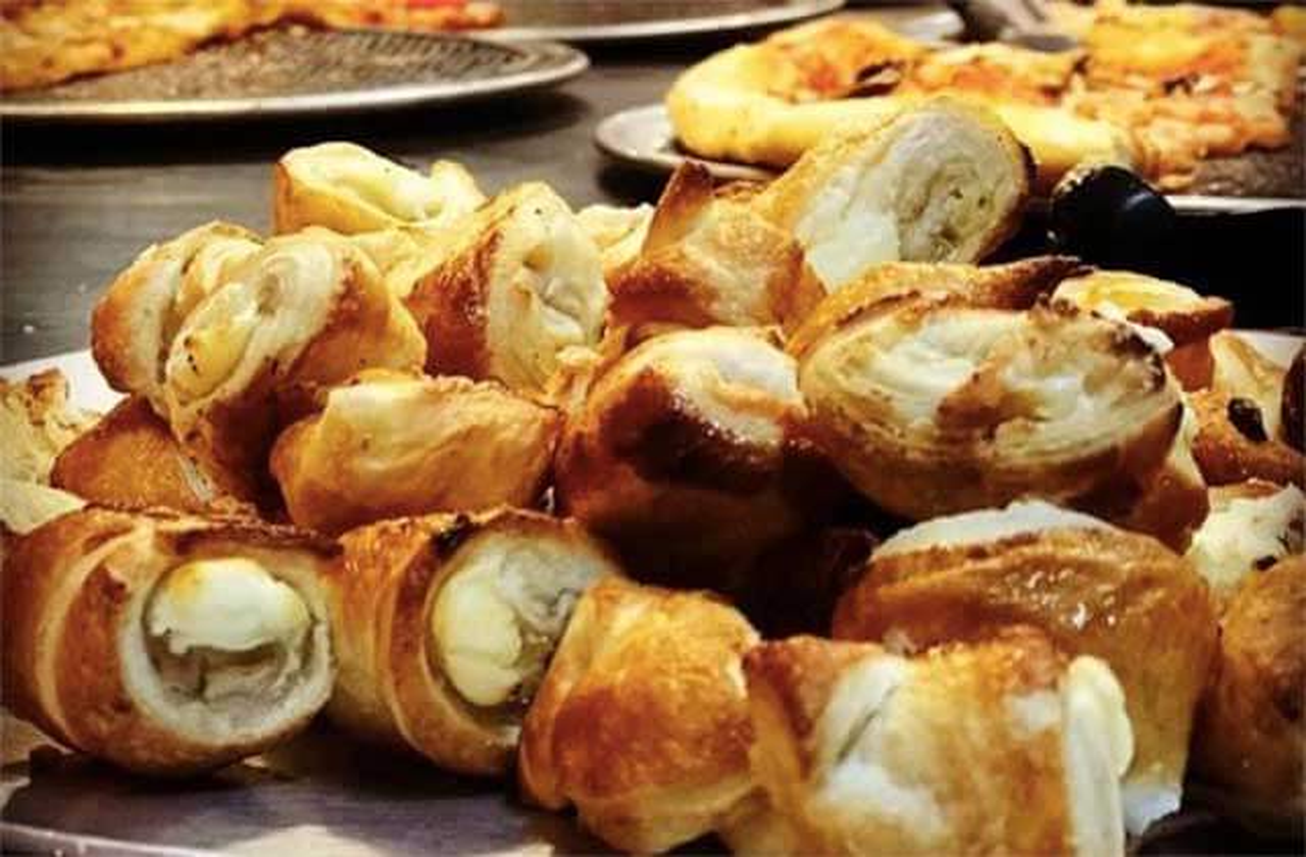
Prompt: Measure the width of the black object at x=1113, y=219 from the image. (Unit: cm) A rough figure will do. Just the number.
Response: 3

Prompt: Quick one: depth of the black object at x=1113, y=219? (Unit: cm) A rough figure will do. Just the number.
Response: 82

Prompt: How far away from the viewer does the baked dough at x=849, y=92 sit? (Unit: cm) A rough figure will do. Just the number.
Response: 163

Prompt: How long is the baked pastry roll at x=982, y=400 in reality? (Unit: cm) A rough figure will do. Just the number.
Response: 6

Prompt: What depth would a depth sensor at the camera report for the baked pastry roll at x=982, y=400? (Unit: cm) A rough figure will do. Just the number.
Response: 60

